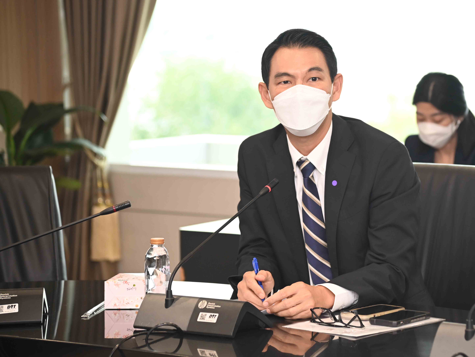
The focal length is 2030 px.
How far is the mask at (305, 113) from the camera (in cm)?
465.0
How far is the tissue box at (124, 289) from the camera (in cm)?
457.1
